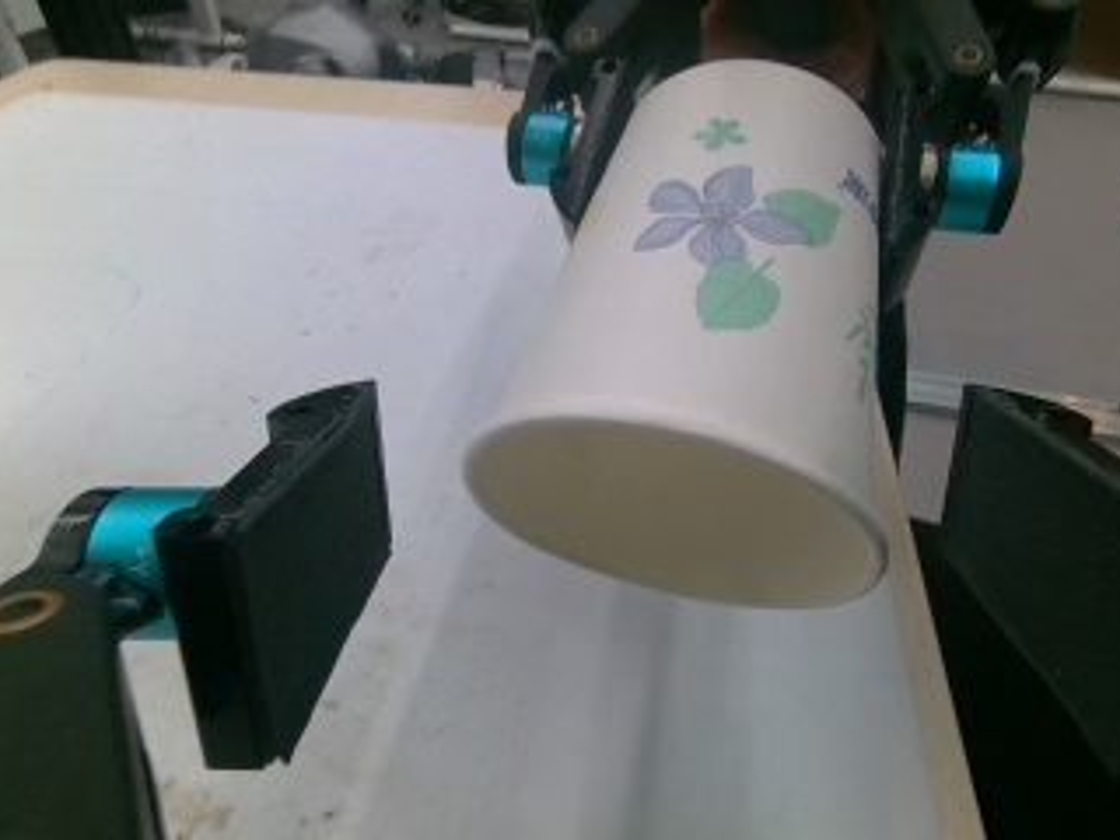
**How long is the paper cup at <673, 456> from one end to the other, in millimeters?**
93 mm

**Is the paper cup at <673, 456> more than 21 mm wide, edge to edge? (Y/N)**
Y

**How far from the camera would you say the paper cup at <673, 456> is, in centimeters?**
10.1 cm

